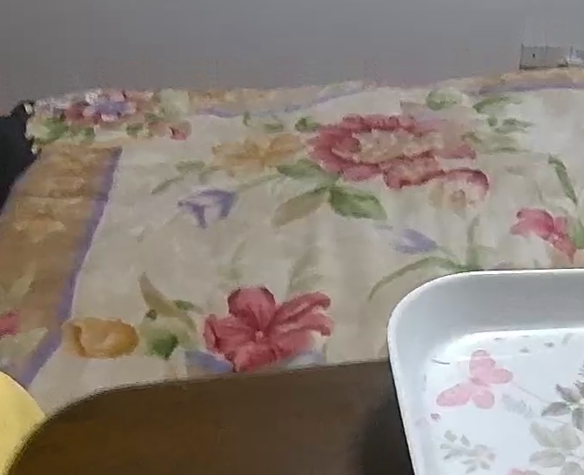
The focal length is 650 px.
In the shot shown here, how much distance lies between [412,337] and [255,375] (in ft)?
0.22

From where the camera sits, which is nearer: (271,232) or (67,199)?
(271,232)

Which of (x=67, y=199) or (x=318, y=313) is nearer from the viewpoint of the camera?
(x=318, y=313)

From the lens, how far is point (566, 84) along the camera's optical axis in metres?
1.14

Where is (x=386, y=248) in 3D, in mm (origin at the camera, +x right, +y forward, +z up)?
(110, 750, -13)

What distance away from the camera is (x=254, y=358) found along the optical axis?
620 mm

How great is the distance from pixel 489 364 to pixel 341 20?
1.78 meters

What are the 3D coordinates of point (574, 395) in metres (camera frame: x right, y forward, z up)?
(0.090, 0.188, -0.050)

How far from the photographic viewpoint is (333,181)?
2.939 ft

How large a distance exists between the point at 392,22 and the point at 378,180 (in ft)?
3.68

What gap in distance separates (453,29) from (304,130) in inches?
39.90

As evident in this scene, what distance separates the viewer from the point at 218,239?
0.79 m

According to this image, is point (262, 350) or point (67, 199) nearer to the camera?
point (262, 350)

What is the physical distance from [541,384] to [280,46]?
1800mm

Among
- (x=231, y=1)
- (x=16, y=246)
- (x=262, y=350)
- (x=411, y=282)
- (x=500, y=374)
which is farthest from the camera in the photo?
(x=231, y=1)

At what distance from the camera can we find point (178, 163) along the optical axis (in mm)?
970

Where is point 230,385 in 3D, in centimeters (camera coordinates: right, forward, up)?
(-2.4, 23.8, -5.4)

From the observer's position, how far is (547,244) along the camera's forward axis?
29.39 inches

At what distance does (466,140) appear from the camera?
991 mm

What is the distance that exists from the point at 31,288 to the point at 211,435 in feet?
1.84

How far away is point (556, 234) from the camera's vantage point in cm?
76.2

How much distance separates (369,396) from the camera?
0.23 m

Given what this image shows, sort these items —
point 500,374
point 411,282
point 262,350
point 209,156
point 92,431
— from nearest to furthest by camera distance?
point 500,374 < point 92,431 < point 262,350 < point 411,282 < point 209,156
